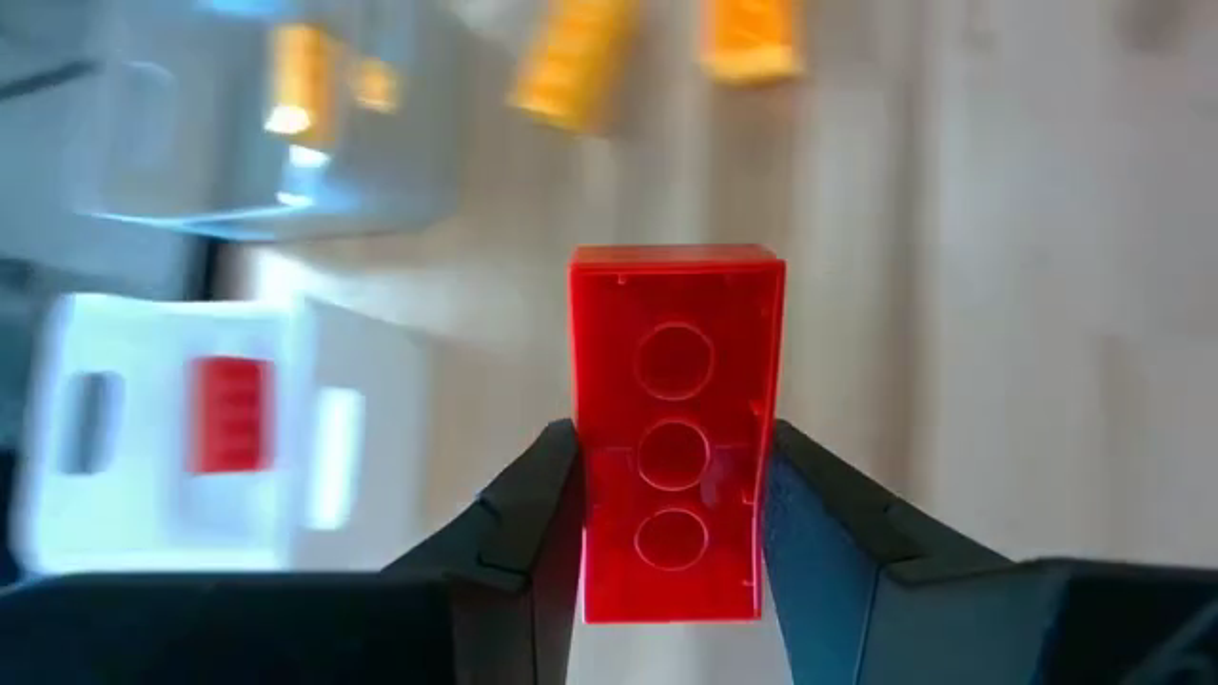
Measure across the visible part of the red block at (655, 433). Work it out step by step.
True span ≈ 2.9 cm
Endpoints: (579, 433), (769, 433)
Span in pixels = 769 - 579 = 190 px
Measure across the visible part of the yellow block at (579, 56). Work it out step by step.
True span ≈ 3.9 cm
Endpoints: (537, 39), (617, 71)
Span in pixels = √((617 - 537)² + (71 - 39)²) = 86 px
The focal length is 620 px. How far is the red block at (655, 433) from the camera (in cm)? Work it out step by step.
Distance = focal length · true span / span in pixels = 620 · 2.9 / 190 = 9.5 cm
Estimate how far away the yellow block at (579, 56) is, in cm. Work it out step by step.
Distance = focal length · true span / span in pixels = 620 · 3.9 / 86 = 28.1 cm
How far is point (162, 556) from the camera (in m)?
0.34
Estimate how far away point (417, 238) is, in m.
0.33
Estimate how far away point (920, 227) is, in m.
0.22
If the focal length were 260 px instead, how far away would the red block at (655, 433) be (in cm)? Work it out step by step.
Distance = focal length · true span / span in pixels = 260 · 2.9 / 190 = 4.0 cm
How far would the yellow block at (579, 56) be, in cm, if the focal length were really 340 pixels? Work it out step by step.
Distance = focal length · true span / span in pixels = 340 · 3.9 / 86 = 15.4 cm
